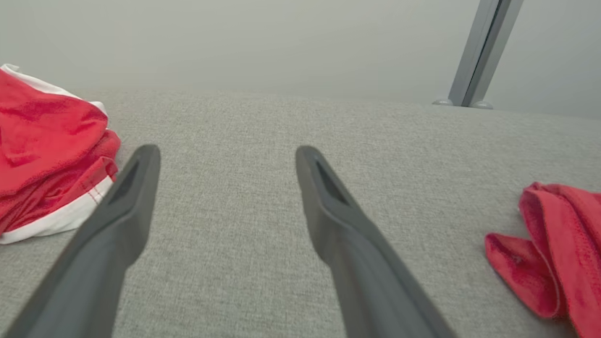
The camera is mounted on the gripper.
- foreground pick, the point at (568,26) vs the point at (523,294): point at (523,294)
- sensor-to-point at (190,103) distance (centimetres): 37
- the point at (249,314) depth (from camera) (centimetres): 19
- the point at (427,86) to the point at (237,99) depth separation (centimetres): 31
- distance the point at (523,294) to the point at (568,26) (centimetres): 61
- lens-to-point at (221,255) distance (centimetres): 21
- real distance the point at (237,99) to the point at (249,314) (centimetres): 26
